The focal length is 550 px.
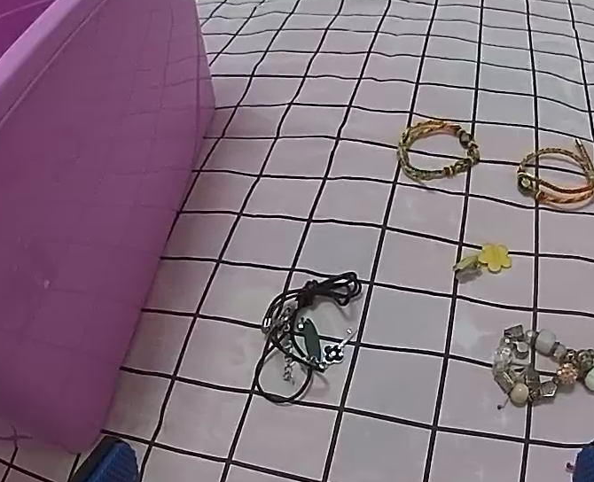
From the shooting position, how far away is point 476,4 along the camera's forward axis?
503 millimetres

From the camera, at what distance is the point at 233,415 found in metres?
0.27

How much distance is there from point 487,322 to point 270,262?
0.13 m

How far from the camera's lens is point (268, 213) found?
1.161 feet

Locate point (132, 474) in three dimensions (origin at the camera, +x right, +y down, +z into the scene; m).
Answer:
(-0.038, 0.050, 0.109)

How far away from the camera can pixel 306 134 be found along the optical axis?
15.70 inches

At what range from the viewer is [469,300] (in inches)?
11.52

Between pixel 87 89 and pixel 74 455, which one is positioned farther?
pixel 74 455

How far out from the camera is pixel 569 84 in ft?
1.33

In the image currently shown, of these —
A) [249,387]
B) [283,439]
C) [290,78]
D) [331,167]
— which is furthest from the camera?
[290,78]

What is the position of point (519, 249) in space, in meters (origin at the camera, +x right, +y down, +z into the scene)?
(0.135, 0.004, 0.310)

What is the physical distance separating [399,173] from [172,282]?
0.17m

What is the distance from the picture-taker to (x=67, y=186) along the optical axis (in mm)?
232

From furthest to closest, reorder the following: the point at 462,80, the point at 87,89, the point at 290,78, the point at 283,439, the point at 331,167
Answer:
the point at 290,78 > the point at 462,80 > the point at 331,167 > the point at 283,439 > the point at 87,89

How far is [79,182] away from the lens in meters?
0.24

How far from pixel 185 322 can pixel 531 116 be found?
28.9 cm

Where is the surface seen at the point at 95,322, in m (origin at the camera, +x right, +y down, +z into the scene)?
(-0.106, 0.041, 0.268)

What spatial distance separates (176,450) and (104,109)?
17.7 centimetres

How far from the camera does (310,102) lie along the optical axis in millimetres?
424

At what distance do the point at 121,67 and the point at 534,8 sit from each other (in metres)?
0.43

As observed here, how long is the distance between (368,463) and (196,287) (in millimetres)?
148

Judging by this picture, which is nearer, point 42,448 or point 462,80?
point 42,448

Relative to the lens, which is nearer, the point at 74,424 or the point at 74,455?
the point at 74,424
